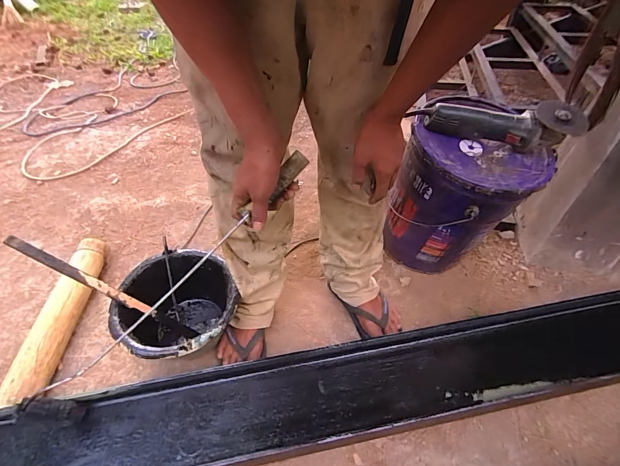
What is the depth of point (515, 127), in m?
0.663
